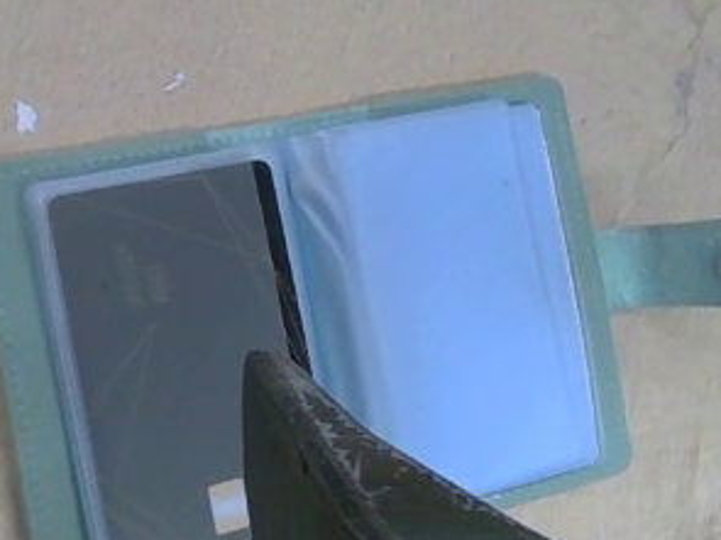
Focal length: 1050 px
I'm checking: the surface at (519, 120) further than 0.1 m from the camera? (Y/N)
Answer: Y
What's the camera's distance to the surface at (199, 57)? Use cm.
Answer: I'd estimate 24.6 cm.
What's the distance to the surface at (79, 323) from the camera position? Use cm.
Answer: I'd estimate 22.1 cm.
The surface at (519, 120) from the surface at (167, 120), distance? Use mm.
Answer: That's roughly 93 mm.
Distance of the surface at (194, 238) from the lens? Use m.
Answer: Close to 0.234 m.
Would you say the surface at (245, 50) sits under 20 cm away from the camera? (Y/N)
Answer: N
